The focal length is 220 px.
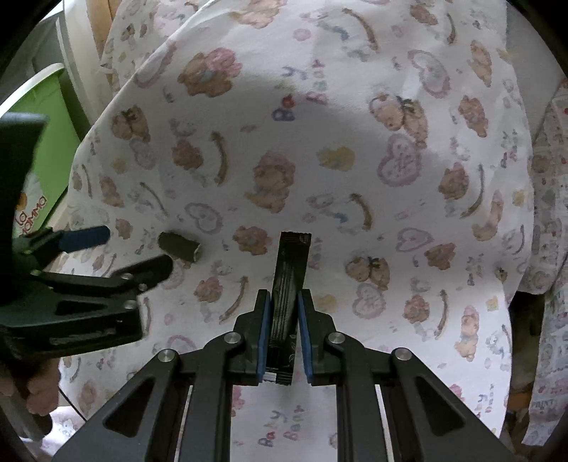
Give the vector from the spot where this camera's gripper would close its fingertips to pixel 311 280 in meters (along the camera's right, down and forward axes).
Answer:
(0.020, -0.004, 0.036)

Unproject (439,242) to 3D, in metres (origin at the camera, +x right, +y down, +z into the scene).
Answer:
(0.122, 0.003, 0.140)

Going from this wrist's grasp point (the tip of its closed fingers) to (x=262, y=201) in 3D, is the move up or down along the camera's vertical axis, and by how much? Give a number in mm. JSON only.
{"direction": "up", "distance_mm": 62}

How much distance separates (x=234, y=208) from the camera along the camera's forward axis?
0.508 feet

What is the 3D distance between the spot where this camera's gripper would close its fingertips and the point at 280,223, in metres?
0.06

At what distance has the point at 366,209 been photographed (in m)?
0.13

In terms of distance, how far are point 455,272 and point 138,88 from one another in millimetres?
277

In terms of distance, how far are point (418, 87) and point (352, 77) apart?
4.3cm

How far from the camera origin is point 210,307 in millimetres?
159

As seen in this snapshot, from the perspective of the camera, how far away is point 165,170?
13.6 centimetres

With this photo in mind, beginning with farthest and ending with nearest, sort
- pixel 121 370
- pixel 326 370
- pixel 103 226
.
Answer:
1. pixel 103 226
2. pixel 121 370
3. pixel 326 370

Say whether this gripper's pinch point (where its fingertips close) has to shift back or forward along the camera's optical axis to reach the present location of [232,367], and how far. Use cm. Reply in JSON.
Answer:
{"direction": "back", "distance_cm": 6.7}

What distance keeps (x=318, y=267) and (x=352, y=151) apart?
0.10 meters

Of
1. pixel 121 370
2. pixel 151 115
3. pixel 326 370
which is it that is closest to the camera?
pixel 326 370

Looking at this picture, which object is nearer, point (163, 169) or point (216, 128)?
point (216, 128)

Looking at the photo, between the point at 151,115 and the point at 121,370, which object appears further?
the point at 121,370

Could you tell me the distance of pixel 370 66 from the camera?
81 millimetres

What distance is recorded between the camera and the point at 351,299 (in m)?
0.15

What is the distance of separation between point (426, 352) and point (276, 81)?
7.65 inches

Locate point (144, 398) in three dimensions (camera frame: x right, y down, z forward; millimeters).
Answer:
(-44, 50, 44)

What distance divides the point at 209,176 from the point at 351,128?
0.302ft

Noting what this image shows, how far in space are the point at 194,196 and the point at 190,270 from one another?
0.07 m

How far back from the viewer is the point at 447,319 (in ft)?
0.43

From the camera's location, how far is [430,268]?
6.20 inches

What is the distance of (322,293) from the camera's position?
159 millimetres

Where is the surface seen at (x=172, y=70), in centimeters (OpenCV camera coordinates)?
(-5.9, -9.0, 7.9)
